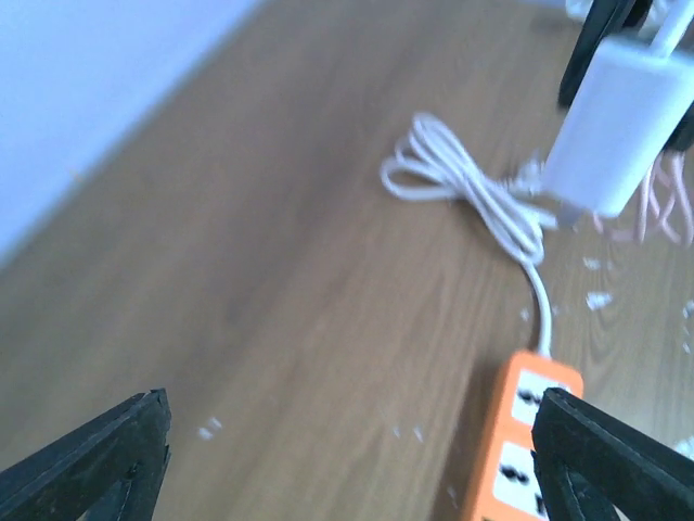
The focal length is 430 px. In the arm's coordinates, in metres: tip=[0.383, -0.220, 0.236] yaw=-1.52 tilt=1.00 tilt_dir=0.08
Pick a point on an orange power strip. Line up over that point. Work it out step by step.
Orange power strip: pixel (504, 488)
Where the gripper would land: (367, 491)
Gap right in the picture ≈ 0.083 m
Gap up in the picture ≈ -0.002 m
Picture right, in the arm's axes = (cos(yaw), sin(yaw)) = (cos(-1.52), sin(-1.52)) = (0.051, -0.999)
Picture up, in the arm's axes = (-sin(yaw), cos(yaw)) = (0.999, 0.051)
Move = gap right × picture right + gap up × picture up = 0.083 × (0.051, -0.999) + (-0.002) × (0.999, 0.051) = (0.002, -0.083) m
Goal = tip + move = (0.383, -0.220) + (0.002, -0.083) = (0.385, -0.303) m
Distance to move = √(0.002² + (-0.083)²) = 0.083 m
Already lined up (within 0.02 m)? 0.083 ≥ 0.02, so no
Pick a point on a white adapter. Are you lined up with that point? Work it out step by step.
White adapter: pixel (634, 94)
Where the gripper would land: (367, 491)
Gap right in the picture ≈ 0.077 m
Gap up in the picture ≈ 0.073 m
Picture right, in the arm's axes = (cos(yaw), sin(yaw)) = (cos(-1.52), sin(-1.52)) = (0.051, -0.999)
Picture up, in the arm's axes = (-sin(yaw), cos(yaw)) = (0.999, 0.051)
Move = gap right × picture right + gap up × picture up = 0.077 × (0.051, -0.999) + 0.073 × (0.999, 0.051) = (0.077, -0.073) m
Goal = tip + move = (0.383, -0.220) + (0.077, -0.073) = (0.460, -0.293) m
Distance to move = √(0.077² + (-0.073)²) = 0.106 m
Lined up (within 0.02 m)? 0.106 ≥ 0.02, so no
